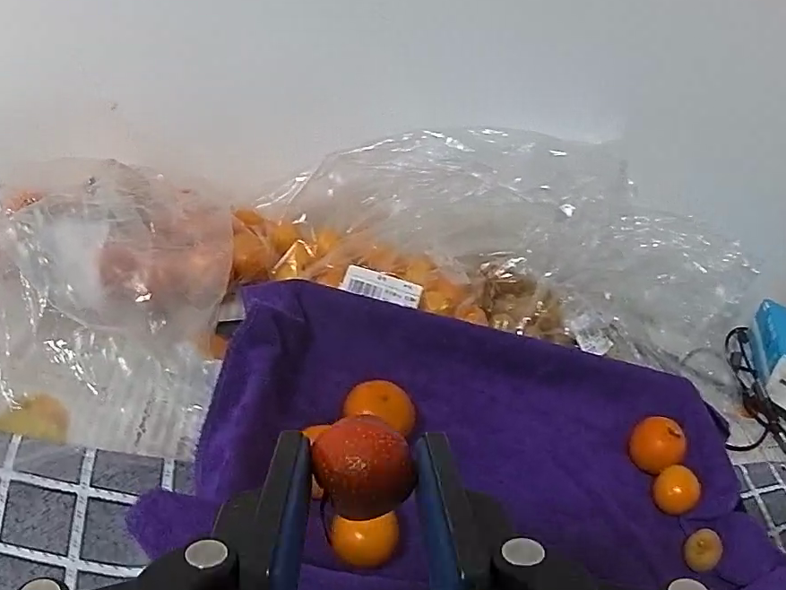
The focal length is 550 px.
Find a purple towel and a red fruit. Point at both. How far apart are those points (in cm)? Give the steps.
Purple towel: at (537, 420), depth: about 36.4 cm
Red fruit: at (362, 468), depth: about 11.7 cm
Difference in the image plane: about 12.9 cm
Depth difference = 36.4 - 11.7 = 24.7 cm
Total distance = sqrt(difference in the image plane^2 + depth difference^2) = sqrt(12.9^2 + 24.7^2) = 27.9 cm
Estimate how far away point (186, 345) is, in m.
0.31
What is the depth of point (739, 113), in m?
0.44
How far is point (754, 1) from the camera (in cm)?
36.8
